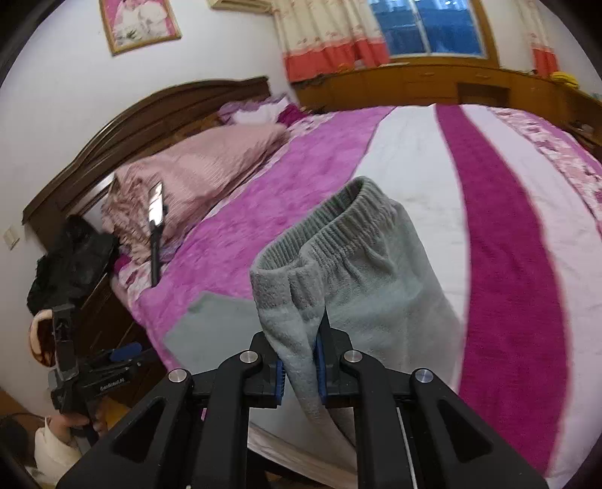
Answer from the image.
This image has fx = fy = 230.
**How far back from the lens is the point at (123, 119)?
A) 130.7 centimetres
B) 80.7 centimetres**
B

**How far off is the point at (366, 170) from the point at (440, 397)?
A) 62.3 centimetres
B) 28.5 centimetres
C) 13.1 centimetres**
A

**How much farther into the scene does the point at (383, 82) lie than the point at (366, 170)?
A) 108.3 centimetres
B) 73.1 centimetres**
A

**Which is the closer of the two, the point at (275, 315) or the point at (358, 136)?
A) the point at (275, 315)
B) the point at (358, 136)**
A

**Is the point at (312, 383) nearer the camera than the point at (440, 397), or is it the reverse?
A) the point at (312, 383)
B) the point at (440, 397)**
B

